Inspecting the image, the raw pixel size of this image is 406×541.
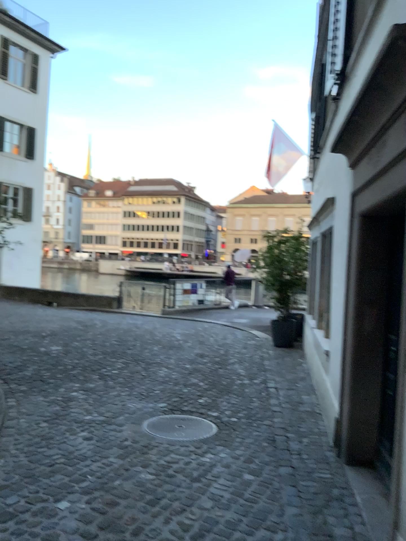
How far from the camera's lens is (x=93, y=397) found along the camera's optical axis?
4816 millimetres

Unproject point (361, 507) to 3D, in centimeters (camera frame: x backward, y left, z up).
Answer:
(-294, -103, -157)

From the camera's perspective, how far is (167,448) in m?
3.70

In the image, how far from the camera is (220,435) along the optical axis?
4.07 m

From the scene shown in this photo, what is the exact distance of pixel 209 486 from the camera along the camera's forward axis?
3.09 metres

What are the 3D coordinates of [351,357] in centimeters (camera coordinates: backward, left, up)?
(-357, -117, -73)

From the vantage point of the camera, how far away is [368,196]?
3.09 metres

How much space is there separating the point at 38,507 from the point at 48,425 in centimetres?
138

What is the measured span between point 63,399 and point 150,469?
5.69 feet

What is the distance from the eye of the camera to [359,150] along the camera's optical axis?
129 inches

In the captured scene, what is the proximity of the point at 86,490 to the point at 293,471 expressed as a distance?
153cm

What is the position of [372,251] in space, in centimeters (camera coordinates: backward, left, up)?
(-355, -133, 10)

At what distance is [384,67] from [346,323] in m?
2.07

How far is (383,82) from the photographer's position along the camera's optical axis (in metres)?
2.40

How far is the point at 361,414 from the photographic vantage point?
138 inches

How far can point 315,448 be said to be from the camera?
12.8ft
